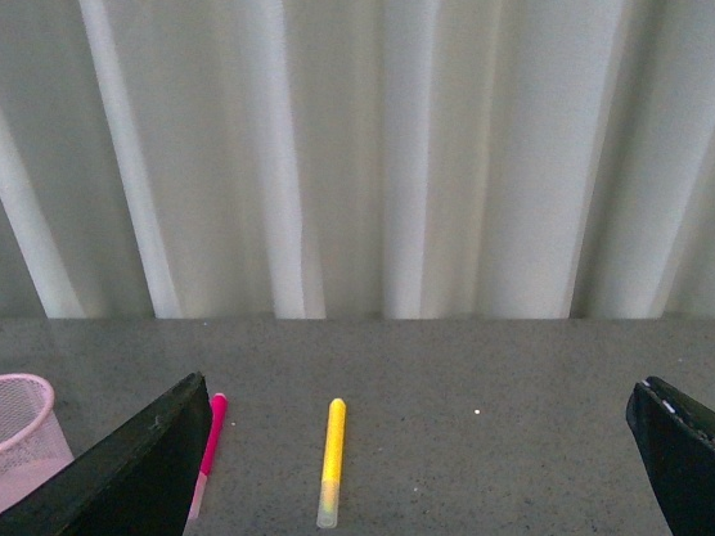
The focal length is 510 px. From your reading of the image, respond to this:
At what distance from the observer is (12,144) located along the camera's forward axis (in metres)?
0.543

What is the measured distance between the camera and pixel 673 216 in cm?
56.2

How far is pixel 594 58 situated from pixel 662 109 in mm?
112

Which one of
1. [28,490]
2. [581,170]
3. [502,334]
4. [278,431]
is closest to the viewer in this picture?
[28,490]

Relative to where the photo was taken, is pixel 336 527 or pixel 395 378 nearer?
pixel 336 527

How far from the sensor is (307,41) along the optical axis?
51.3 cm

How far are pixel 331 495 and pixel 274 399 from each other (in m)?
0.137

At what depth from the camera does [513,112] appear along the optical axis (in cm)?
55.0

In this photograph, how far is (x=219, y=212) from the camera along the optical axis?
63.0cm

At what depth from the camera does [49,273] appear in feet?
2.066

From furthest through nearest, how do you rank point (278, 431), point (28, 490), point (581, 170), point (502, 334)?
point (502, 334) → point (581, 170) → point (278, 431) → point (28, 490)

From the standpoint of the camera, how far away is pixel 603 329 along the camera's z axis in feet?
2.036

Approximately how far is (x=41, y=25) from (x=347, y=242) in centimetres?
39.4

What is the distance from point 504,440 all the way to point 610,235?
306mm

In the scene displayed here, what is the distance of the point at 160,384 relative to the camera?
54.9cm

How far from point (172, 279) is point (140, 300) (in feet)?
0.340

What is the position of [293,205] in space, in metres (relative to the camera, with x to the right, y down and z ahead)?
(-0.072, -0.071, 0.585)

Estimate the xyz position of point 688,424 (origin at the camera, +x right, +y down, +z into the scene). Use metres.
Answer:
(0.053, 0.025, 0.080)

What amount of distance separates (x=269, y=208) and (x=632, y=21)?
416mm

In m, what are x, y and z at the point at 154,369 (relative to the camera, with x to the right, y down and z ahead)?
(-0.225, 0.113, 0.572)

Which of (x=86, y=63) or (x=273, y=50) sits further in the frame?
(x=86, y=63)

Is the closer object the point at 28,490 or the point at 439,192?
the point at 28,490

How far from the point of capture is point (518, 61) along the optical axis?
52.3 centimetres
